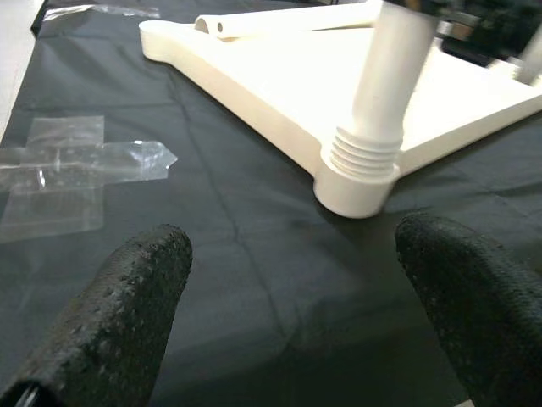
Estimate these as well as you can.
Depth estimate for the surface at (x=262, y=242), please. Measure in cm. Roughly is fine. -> 22cm or so.
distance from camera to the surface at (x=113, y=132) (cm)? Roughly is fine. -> The depth is 29cm.
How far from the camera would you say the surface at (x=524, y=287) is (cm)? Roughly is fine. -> Maybe 6cm.
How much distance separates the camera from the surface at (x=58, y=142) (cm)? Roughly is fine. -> Maybe 27cm.
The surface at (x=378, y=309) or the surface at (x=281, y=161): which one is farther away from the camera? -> That's the surface at (x=281, y=161).
